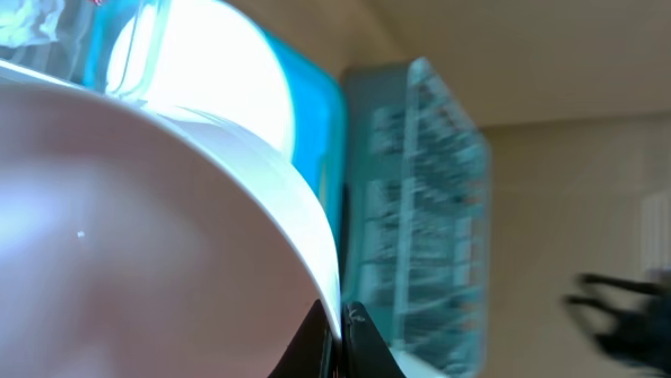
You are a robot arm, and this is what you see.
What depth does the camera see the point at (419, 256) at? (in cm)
Approximately 70.1 cm.
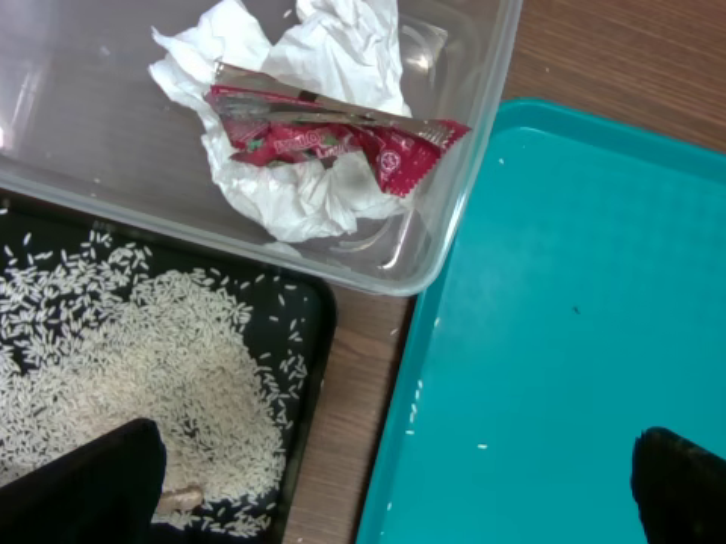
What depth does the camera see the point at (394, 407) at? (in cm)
Approximately 31.2 cm.
